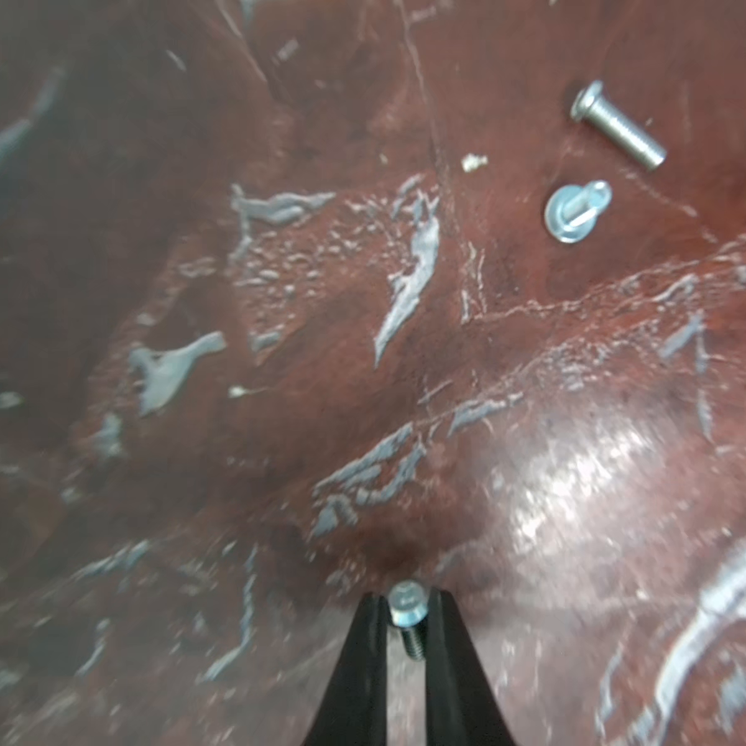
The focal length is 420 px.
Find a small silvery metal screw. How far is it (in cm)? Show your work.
Location: (590, 107)
Edges: (580, 93), (652, 170)
Size in the image = sqrt((652 - 580)^2 + (170 - 93)^2) = 105 px
True size ≈ 2.3 cm
Distance from the camera = focal length * true size / size in the image = 420 * 2.3 / 105 = 9.2 cm
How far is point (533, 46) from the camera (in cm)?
9.3
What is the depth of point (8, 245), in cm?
9.8
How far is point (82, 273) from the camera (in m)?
0.099
